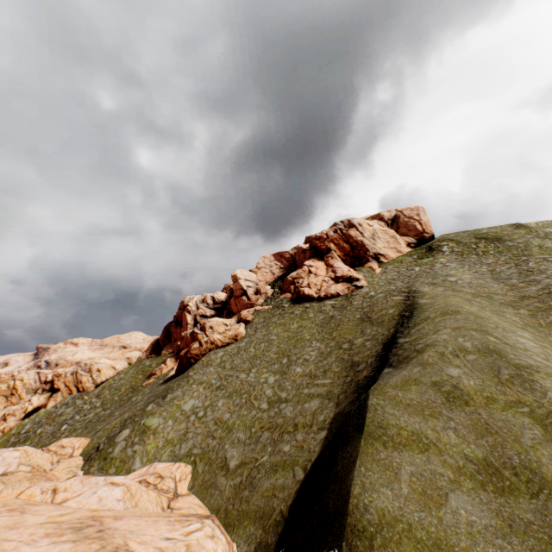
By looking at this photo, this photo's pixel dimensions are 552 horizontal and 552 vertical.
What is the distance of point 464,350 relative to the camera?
50.8 feet

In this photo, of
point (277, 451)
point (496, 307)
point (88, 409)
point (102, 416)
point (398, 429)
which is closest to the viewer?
point (398, 429)

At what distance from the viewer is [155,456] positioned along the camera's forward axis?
76.2 ft

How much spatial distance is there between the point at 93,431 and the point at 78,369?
32.2 metres

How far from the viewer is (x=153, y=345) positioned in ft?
207

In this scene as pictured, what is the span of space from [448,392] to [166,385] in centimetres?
3412

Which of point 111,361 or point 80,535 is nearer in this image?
point 80,535

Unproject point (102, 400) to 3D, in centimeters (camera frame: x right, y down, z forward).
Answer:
(-2997, 2149, 4759)

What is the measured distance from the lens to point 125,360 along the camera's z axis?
64.7 m

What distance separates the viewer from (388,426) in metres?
11.9

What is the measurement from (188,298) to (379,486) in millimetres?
58994

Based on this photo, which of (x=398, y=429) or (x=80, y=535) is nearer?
(x=80, y=535)

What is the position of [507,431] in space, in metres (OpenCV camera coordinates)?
(9.01, 6.05, 10.73)

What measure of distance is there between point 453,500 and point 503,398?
5.71 meters

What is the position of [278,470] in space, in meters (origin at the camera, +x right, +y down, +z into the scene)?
(0.13, 12.17, 17.27)

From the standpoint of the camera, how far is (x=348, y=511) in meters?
9.30

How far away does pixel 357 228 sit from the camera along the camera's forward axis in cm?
5381

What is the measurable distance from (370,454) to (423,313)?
54.5 ft

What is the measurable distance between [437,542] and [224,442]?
18.1 m

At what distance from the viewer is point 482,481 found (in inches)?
370

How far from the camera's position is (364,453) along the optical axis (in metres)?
11.0

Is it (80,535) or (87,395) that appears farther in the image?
(87,395)

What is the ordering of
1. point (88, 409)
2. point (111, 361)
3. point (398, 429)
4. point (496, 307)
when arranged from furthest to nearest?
point (111, 361), point (88, 409), point (496, 307), point (398, 429)
